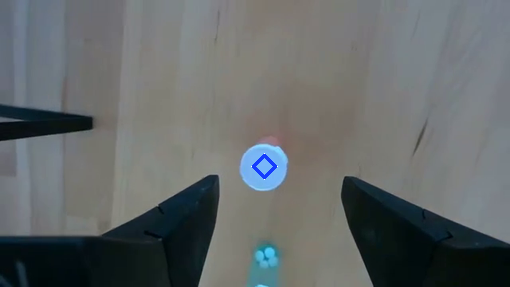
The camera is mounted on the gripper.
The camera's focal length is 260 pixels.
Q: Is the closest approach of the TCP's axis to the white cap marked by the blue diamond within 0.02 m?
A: Yes.
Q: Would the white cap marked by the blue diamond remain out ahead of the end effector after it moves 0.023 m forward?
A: Yes.
